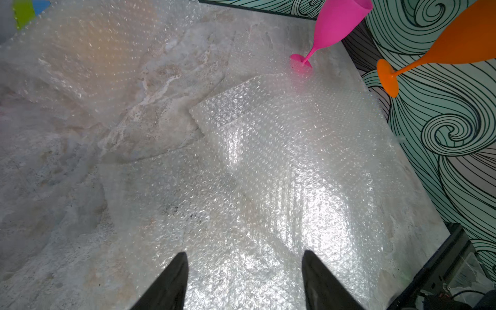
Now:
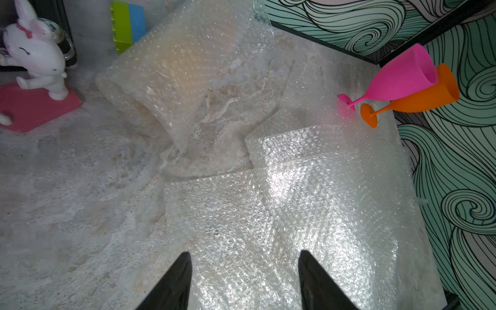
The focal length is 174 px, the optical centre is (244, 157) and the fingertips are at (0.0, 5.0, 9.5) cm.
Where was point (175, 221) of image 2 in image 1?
[121, 204]
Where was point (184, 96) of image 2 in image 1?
[96, 68]
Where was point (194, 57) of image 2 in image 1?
[99, 29]
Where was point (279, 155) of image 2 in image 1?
[225, 115]
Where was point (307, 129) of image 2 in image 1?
[248, 82]
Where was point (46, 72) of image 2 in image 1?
out of view
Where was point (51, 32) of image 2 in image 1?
out of view
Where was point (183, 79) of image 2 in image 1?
[87, 50]
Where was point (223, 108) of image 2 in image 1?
[163, 87]
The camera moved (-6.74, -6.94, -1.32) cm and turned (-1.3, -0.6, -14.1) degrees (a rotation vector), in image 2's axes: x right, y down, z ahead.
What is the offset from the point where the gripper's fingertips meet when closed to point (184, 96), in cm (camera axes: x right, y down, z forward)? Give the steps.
Match in image 1: (96, 68)
Lens distortion: small
Corrected for the turn = (96, 68) rotated by (1.3, 0.6, 14.1) degrees = (124, 30)
Parallax in y = 30 - 96 = -66 px
Pixels from centre = 30 - 157 = -127 px
Depth = (focal length * move down - pixels from centre * move ahead) / parallax = (174 * (-6.94) - (-127) * (-1.32)) / (-66) = (-1207.56 - 167.64) / (-66) = -1375.2 / (-66) = 20.8 cm
Right of the camera: about -7.2 cm
Down from the camera: about -6.9 cm
From the fingertips = (right, down, depth) - fingertips = (-7.2, -6.9, 20.8) - (0.0, 5.0, 9.5) = (-7.2, -11.9, 11.3) cm
Between the fingers? no
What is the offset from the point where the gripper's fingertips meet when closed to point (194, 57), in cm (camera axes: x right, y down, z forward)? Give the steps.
Match in image 1: (99, 29)
Lens distortion: small
Corrected for the turn = (99, 29) rotated by (1.3, 0.6, 14.1) degrees = (136, -8)
Parallax in y = -8 - 57 = -65 px
Pixels from centre = -8 - 157 = -165 px
Depth = (focal length * move down - pixels from centre * move ahead) / parallax = (174 * (-6.94) - (-165) * (-1.32)) / (-65) = (-1207.56 - 217.8) / (-65) = -1425.36 / (-65) = 21.9 cm
Right of the camera: about -6.4 cm
Down from the camera: about -11.7 cm
From the fingertips = (right, down, depth) - fingertips = (-6.4, -11.7, 21.9) - (0.0, 5.0, 9.5) = (-6.4, -16.7, 12.4) cm
Between the fingers? no
